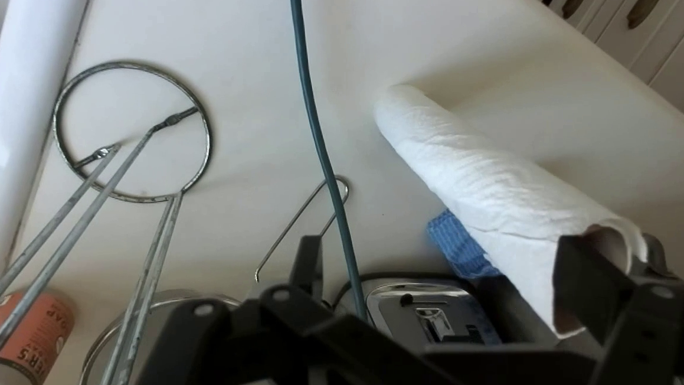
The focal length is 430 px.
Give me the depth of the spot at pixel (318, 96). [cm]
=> 39.5 cm
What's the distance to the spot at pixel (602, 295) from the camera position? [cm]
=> 12.6 cm
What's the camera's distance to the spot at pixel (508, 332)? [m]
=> 0.449 m
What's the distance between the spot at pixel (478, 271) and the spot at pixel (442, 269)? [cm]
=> 4.9 cm
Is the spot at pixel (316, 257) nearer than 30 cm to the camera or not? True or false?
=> True
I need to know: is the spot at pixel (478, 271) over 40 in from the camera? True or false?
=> False
